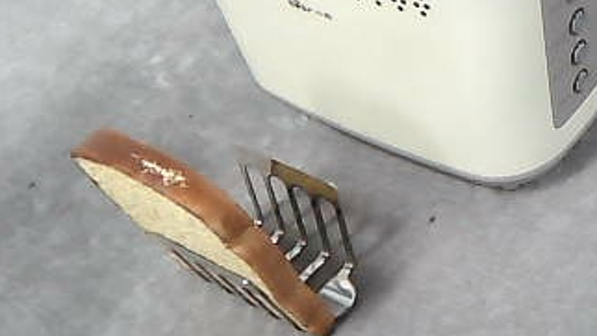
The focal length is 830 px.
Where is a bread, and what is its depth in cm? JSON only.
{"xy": [160, 192], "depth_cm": 34.3}
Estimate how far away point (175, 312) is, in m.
0.508
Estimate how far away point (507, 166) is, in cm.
47.3
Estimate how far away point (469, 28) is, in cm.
39.1
